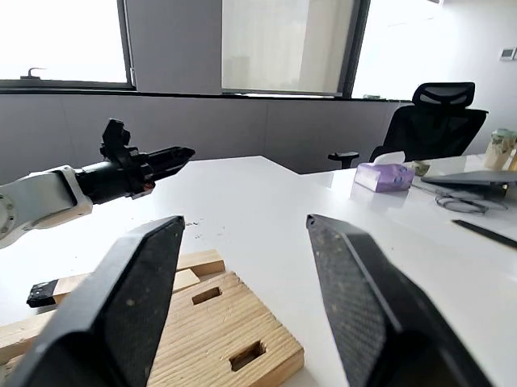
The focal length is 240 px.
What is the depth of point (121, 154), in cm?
29.7
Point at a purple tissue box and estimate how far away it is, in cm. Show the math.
Position in the image: (386, 177)
Edges: (384, 165), (384, 191)
Apparent size = 191 - 165 = 26 px
True size ≈ 7.4 cm
Distance = focal length · true size / apparent size = 240 · 7.4 / 26 = 68.3 cm
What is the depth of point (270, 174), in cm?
79.5
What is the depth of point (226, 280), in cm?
31.8
